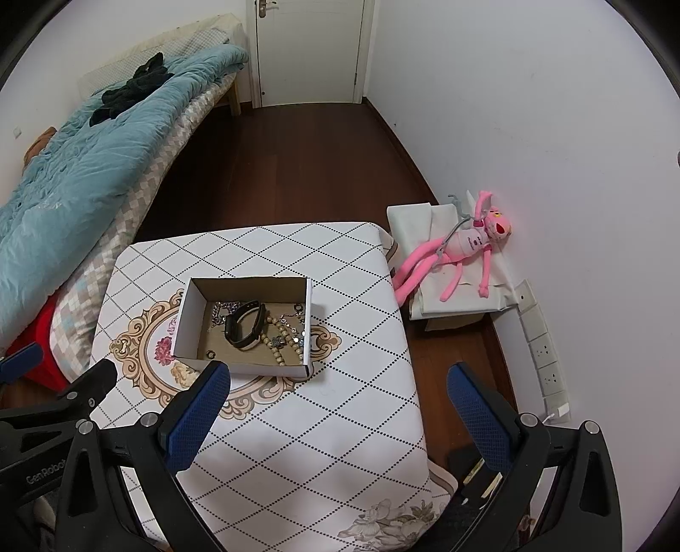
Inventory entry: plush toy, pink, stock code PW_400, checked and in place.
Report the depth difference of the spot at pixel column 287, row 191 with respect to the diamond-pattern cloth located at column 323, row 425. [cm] Looks like 87.0 cm.
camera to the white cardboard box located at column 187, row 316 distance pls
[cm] 32.1 cm.
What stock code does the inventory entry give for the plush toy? The stock code given for the plush toy is PW_400.
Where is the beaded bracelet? In the open white box
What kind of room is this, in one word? Bedroom
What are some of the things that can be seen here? There is a bed with a blue quilt, a covered table, an open box of jewelry, a pink plush toy, a row of wall sockets and a white door.
